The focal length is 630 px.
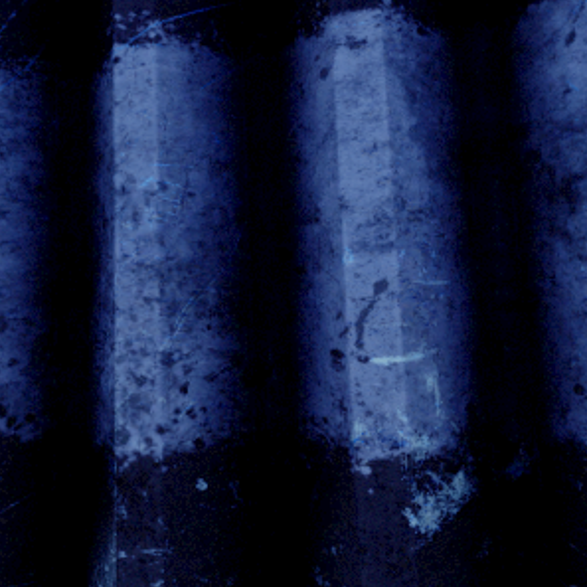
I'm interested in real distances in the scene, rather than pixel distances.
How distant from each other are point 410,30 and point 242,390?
86 cm

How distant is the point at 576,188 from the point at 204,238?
77 centimetres

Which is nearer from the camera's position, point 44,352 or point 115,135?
point 115,135

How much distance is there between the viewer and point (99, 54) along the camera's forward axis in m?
1.46

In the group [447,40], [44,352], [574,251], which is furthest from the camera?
[44,352]

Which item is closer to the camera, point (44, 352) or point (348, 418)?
point (348, 418)

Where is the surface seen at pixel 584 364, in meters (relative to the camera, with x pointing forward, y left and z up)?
(1.22, -0.54, -0.13)

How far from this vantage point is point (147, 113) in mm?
1352

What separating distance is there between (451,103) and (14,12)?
1.11m

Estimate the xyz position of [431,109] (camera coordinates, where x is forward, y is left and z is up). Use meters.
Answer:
(1.29, -0.29, 0.39)

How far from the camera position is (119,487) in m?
1.37

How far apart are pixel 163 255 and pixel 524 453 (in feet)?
2.75

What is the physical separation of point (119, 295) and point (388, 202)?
23.8 inches

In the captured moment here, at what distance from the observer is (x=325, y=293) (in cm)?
131

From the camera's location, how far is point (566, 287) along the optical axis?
1.23 m

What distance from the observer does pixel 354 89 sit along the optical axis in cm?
124

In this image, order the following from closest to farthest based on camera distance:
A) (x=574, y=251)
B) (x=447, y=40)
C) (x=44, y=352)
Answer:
1. (x=574, y=251)
2. (x=447, y=40)
3. (x=44, y=352)

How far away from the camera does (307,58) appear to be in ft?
4.37

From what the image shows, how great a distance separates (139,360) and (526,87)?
3.24 ft

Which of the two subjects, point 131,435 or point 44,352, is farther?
point 44,352

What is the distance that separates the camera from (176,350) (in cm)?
136

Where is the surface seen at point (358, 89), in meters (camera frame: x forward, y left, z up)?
(1.24, -0.13, 0.42)

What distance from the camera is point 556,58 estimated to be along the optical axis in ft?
3.97
